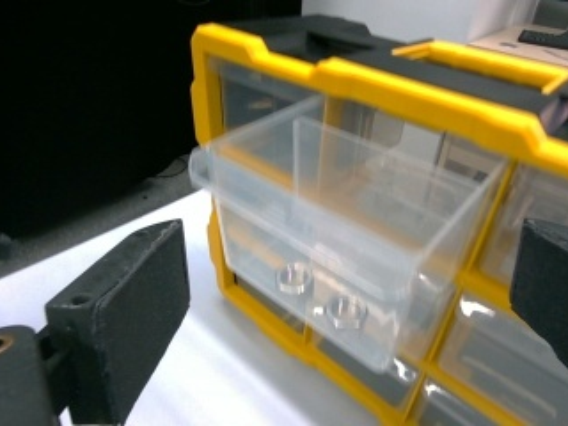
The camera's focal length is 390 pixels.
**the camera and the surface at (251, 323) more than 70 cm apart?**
no

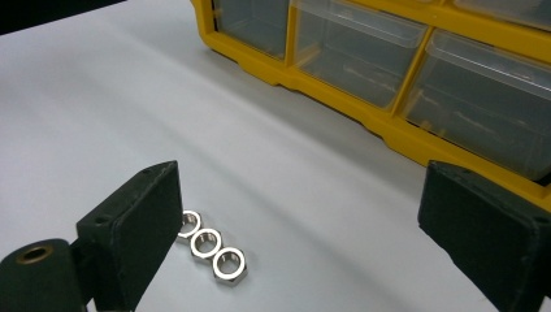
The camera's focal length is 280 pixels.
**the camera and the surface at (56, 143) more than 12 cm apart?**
yes

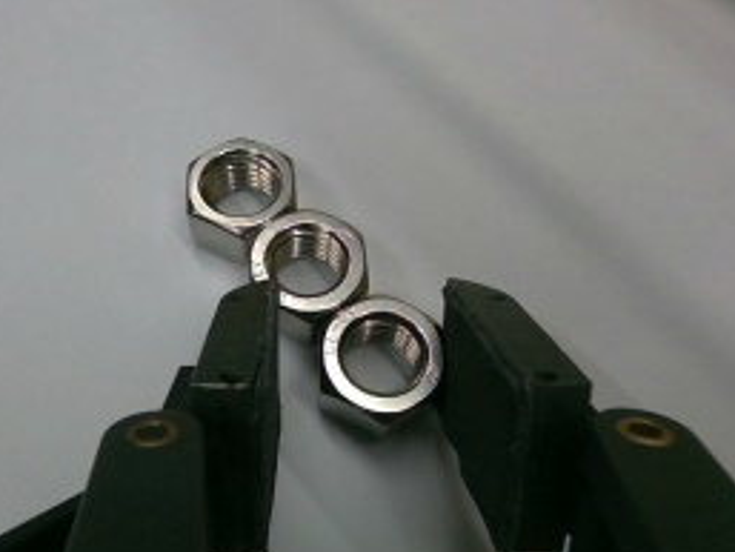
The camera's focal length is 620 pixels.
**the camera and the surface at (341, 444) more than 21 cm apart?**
no

